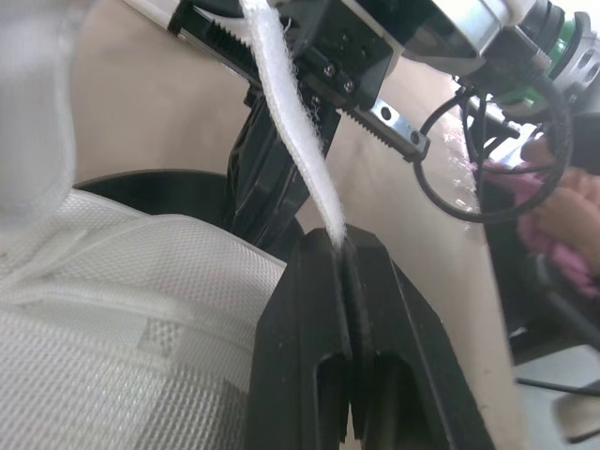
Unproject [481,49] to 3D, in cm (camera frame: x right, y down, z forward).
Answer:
(5.2, -5.1, 10.7)

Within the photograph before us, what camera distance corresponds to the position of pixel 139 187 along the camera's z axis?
0.460ft

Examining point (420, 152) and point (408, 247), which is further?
point (408, 247)

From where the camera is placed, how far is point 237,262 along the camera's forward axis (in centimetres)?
10.2

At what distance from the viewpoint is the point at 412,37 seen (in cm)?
12.6

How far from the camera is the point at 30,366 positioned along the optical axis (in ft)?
0.209

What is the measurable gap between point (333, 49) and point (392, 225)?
5.10 inches

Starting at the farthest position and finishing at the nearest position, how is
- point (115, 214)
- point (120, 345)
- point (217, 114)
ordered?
point (217, 114) → point (115, 214) → point (120, 345)

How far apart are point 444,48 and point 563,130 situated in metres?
0.076

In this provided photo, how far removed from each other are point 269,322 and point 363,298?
1.7cm

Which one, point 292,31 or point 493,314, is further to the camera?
point 493,314

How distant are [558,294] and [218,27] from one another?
1.973 ft

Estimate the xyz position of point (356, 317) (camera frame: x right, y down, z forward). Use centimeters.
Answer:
(0.9, 1.6, 6.3)

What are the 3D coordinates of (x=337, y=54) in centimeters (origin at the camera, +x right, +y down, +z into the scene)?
(1.3, -6.2, 13.4)

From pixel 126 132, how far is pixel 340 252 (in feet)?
0.437

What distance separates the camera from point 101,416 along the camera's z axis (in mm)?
64

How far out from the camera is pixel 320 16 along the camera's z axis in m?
0.130

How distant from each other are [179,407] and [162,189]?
9.4 centimetres

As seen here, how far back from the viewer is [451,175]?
322 mm

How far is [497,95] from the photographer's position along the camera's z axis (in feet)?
0.765

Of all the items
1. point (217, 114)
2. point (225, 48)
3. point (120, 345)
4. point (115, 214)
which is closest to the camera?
point (120, 345)

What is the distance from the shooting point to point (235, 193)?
0.134 metres

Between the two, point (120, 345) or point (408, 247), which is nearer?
point (120, 345)
